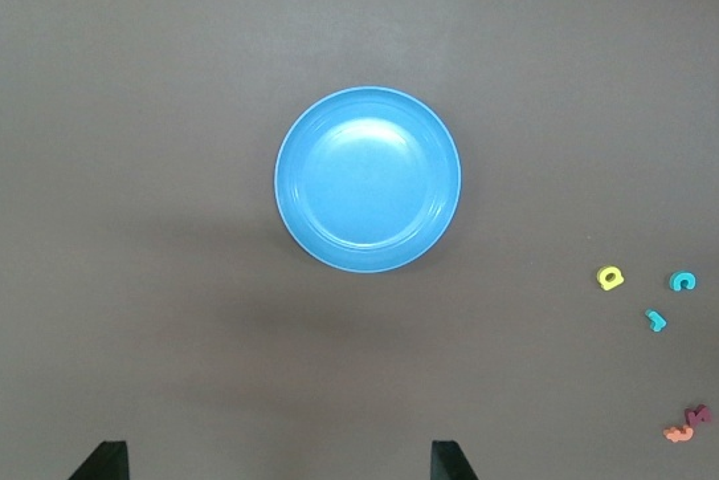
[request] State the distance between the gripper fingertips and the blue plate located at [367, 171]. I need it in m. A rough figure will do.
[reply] 0.43
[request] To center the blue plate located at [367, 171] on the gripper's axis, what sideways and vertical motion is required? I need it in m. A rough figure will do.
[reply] right: 0.07 / up: 0.12
